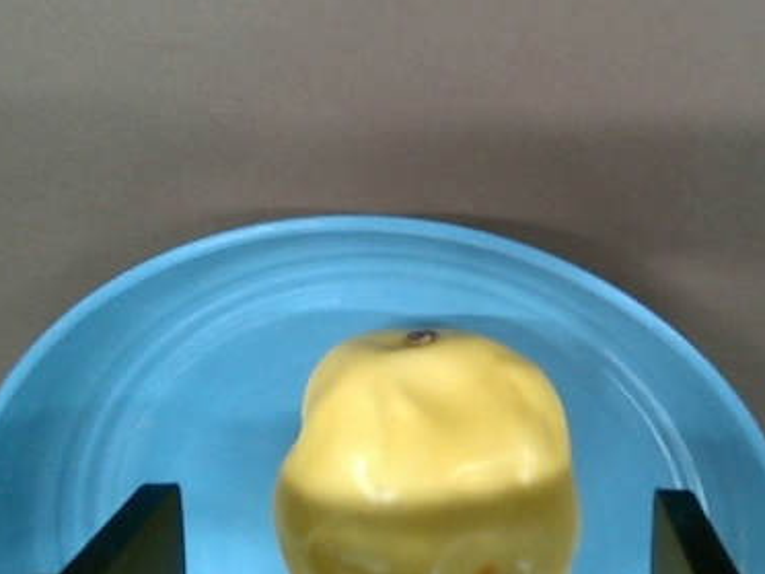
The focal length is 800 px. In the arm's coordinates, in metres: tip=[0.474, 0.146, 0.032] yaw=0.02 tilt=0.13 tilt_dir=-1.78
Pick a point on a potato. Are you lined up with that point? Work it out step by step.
Potato: at (426, 513)
Going straight down, the gripper lands at: (425, 506)
Error right in the image ≈ 0.002 m
Error up in the image ≈ 0.011 m
Image right, in the arm's axes = (cos(yaw), sin(yaw)) = (cos(0.02), sin(0.02)) = (1.000, 0.020)
Image up, in the arm's axes = (-sin(yaw), cos(yaw)) = (-0.020, 1.000)
Move = error right × image right + error up × image up = 0.002 × (1.000, 0.020) + 0.011 × (-0.020, 1.000) = (0.002, 0.011) m
Target = tip + move = (0.474, 0.146) + (0.002, 0.011) = (0.476, 0.157) m
Length of the move = √(0.002² + 0.011²) = 0.011 m
Lined up (within 0.02 m)? 0.011 < 0.02, so yes
